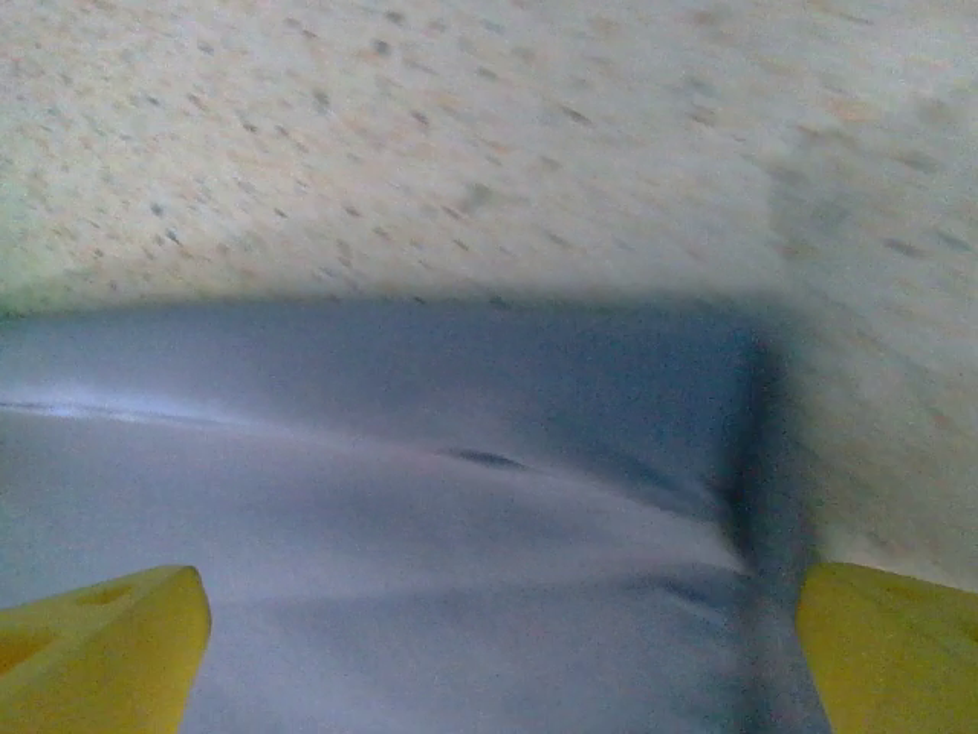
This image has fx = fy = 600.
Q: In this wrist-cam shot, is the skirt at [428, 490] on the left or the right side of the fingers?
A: left
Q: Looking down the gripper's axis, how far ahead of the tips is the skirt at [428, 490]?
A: 5.0 centimeters
